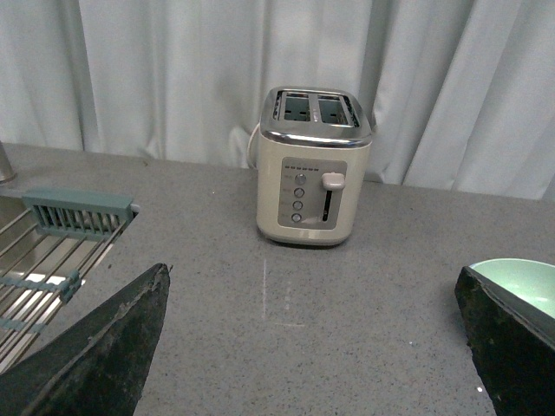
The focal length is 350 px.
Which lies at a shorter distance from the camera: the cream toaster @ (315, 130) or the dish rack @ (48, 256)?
The cream toaster.
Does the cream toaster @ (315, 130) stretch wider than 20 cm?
Nope.
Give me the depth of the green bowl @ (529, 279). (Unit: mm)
441 mm.
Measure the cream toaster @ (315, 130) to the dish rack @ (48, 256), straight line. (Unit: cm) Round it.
48 cm.
